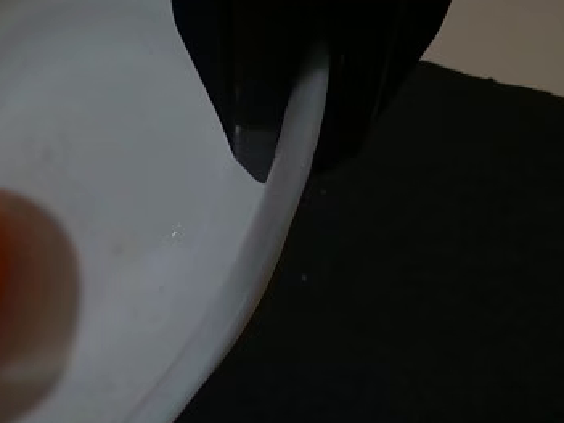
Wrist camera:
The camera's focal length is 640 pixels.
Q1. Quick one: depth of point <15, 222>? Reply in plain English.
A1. In camera coordinates, point <15, 222> has a depth of 14.5 cm.

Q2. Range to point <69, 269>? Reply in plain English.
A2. The range from the camera to point <69, 269> is 13.5 cm.

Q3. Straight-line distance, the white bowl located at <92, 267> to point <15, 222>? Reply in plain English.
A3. Between the white bowl located at <92, 267> and point <15, 222>, the distance is 2.7 cm.

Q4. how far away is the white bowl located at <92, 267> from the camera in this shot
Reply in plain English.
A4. The camera sees the white bowl located at <92, 267> at a depth of 13.3 cm.

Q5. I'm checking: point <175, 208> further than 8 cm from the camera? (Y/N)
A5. Y

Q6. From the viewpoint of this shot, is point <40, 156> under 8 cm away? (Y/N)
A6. N

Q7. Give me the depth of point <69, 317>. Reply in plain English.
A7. Relative to the camera, point <69, 317> sits at a depth of 13.0 cm.

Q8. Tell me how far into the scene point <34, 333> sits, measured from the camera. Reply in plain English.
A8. Along the camera's viewing axis, point <34, 333> is 13.1 cm out.

